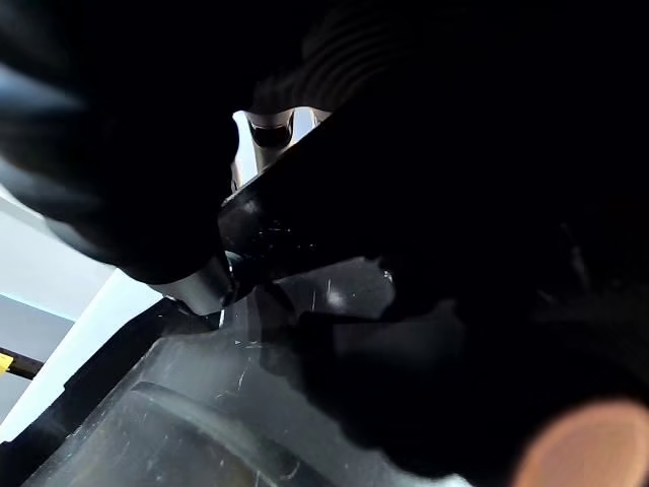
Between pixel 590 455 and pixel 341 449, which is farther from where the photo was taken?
pixel 341 449

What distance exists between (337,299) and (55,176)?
0.263ft

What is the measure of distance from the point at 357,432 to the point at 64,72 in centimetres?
9.8

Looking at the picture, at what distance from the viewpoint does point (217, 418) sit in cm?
12.2

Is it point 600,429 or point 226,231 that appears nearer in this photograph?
point 600,429

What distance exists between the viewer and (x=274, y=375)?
0.374 ft

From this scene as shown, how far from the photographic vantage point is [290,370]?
0.361 feet

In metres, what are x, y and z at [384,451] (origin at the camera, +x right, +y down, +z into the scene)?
(0.020, 0.051, 0.085)

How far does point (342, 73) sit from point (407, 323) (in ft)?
0.224

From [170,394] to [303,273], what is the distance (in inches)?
3.60

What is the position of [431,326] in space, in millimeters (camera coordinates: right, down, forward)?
(36, 19, 93)

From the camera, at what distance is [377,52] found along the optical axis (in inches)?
2.56

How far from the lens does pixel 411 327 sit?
9.5 centimetres

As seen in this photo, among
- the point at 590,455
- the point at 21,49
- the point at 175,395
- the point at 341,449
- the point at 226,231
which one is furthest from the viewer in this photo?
the point at 175,395

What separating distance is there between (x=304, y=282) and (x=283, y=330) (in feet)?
0.064

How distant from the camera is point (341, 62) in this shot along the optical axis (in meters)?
0.066

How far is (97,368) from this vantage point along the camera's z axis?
0.225 meters

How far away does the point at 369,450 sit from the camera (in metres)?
0.087

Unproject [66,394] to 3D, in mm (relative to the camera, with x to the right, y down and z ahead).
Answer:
(-167, 93, 221)

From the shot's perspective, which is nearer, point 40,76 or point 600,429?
point 40,76

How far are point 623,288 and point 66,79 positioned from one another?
112mm

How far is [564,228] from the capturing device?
3.15 inches

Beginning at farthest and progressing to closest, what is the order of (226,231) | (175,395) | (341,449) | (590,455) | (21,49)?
1. (175,395)
2. (226,231)
3. (341,449)
4. (590,455)
5. (21,49)
